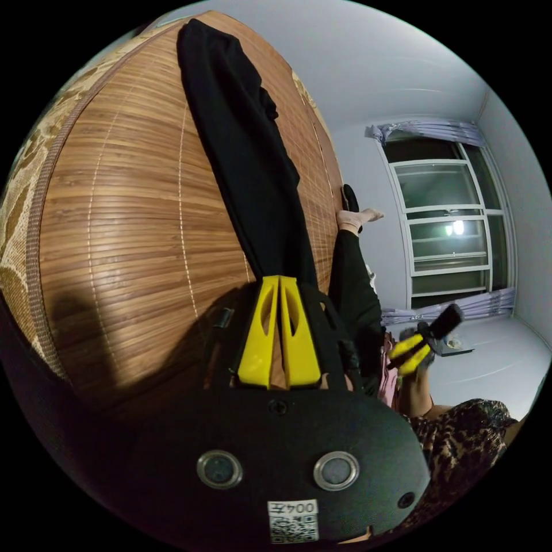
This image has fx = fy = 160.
Operator: How far is the point at (x=165, y=276) to the point at (x=192, y=290)?
(a) 6.0 cm
(b) 2.9 cm
Robot: b
Operator: Can you measure the point at (x=165, y=249) to the point at (x=315, y=169)?
(a) 68.0 cm
(b) 31.3 cm
(c) 46.1 cm
Robot: a
Operator: What's farther from the viewpoint: the point at (x=176, y=360) or the point at (x=358, y=203)?
(a) the point at (x=358, y=203)
(b) the point at (x=176, y=360)
Robot: a
Operator: Find which of the point at (x=165, y=276) and the point at (x=207, y=199) lies farther from the camera.
(a) the point at (x=207, y=199)
(b) the point at (x=165, y=276)
Robot: a
Operator: Is the point at (x=315, y=169) less than 26 cm from the camera?
(a) No
(b) Yes
Robot: a
Operator: Need to know if the point at (x=192, y=290) is further from the camera than the point at (x=165, y=249).
(a) No
(b) Yes
Robot: b
